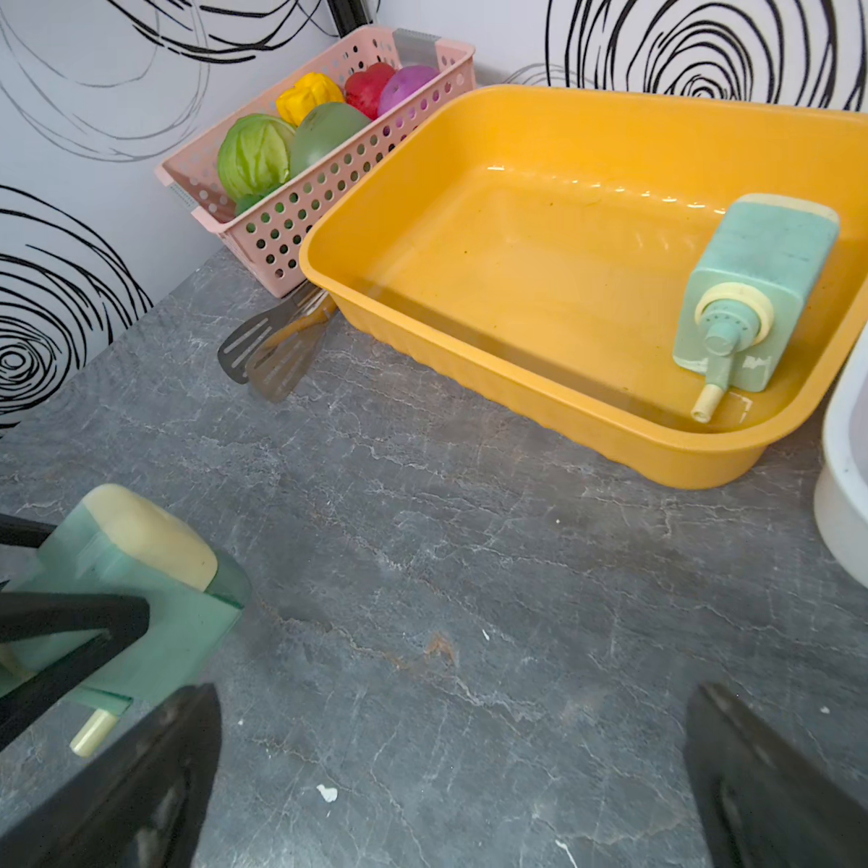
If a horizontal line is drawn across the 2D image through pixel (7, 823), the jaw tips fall above it.
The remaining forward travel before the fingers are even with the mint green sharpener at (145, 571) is 9.2 centimetres.
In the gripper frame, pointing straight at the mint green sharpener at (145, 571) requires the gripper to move down.
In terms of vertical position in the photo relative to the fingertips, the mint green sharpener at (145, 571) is further up.
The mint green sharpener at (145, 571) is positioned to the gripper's left.
